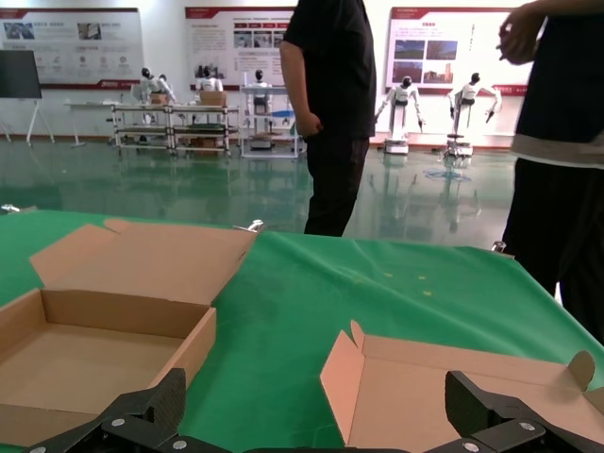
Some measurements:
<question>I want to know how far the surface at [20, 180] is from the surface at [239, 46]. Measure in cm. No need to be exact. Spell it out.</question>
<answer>Two hundred eighty-five centimetres</answer>
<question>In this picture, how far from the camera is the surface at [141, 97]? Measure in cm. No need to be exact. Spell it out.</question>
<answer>Four hundred forty-six centimetres</answer>
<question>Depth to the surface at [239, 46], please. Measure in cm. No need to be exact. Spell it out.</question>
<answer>Four hundred fifty-six centimetres</answer>
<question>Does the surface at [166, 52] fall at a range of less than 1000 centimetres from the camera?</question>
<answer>Yes</answer>
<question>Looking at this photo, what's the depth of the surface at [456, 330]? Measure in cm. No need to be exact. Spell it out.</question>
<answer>Fifty-two centimetres</answer>
